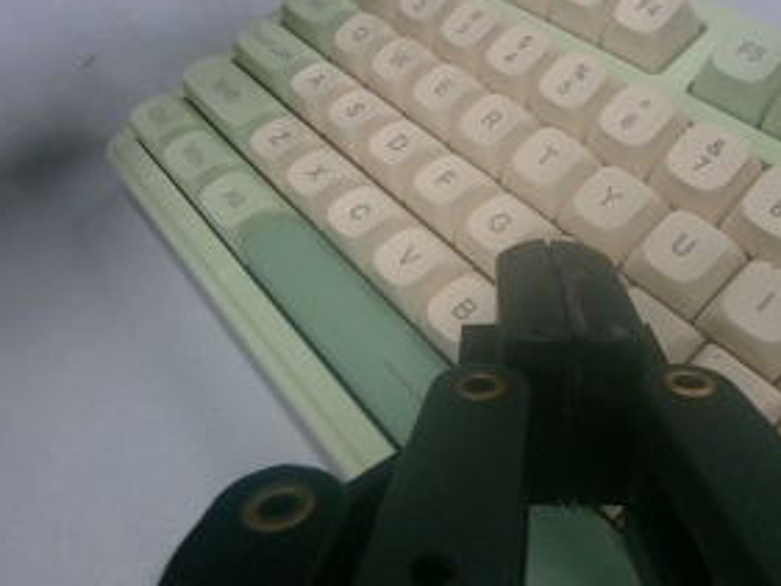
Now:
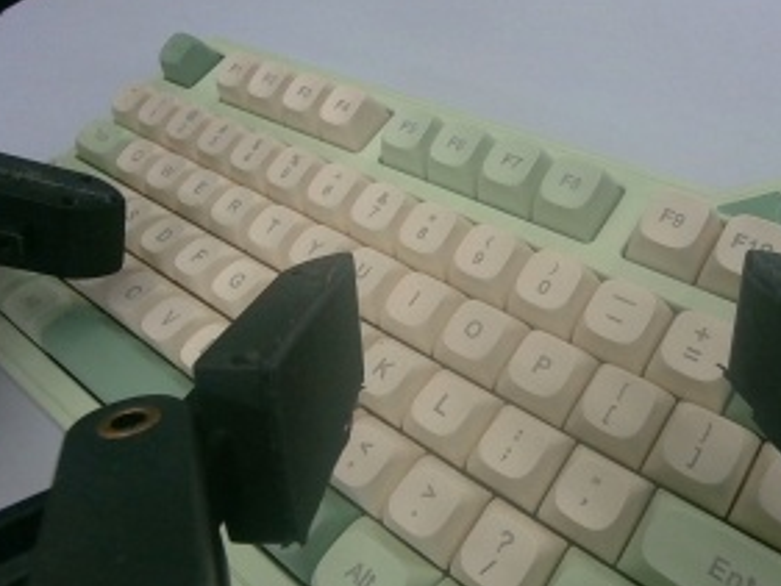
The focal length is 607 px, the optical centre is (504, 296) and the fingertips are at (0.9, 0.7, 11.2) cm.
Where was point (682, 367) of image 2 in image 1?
out of view
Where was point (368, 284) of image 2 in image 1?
[693, 265]
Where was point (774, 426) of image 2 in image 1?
out of view
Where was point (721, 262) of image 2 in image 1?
out of view
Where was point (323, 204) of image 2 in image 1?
[623, 139]
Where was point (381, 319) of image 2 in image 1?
[707, 317]
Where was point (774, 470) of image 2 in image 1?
out of view
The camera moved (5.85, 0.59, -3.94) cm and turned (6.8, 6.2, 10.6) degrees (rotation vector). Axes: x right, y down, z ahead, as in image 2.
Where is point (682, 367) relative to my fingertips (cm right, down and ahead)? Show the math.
Match in image 1: out of view, so can't triangulate
Estimated depth ≈ 12.6 cm
Right of the camera = (x - centre x) · depth / focal length = (682 - 504) · 12.6 / 607 = 3.7 cm
Down from the camera = (y - centre y) · depth / focal length = (367 - 296) · 12.6 / 607 = 1.5 cm
Offset = (right, down, depth) - fingertips = (3.7, 1.5, 12.6) - (0.9, 0.7, 11.2) = (2.8, 0.8, 1.4) cm
Between the fingers? maybe
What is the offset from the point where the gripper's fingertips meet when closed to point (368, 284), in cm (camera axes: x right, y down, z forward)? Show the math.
Match in image 1: (693, 265)
Lens distortion: small
Without the rotation = (693, 265) rotated by (-6.8, -6.2, -10.6) degrees = (621, 309)
Parallax in x = 621 - 368 = 253 px
Pixels from centre = 621 - 504 = 117 px
Depth = (focal length · move right - pixels from centre · move ahead) / parallax = (607 · 5.85 - 117 · (-3.94)) / 253 = (3550.95 - (-460.98)) / 253 = 4011.93 / 253 = 15.9 cm
Right of the camera = (x - centre x) · depth / focal length = (368 - 504) · 15.9 / 607 = -3.6 cm
Down from the camera = (y - centre y) · depth / focal length = (284 - 296) · 15.9 / 607 = -0.3 cm
Offset = (right, down, depth) - fingertips = (-3.6, -0.3, 15.9) - (0.9, 0.7, 11.2) = (-4.5, -1.0, 4.7) cm
Between the fingers? no
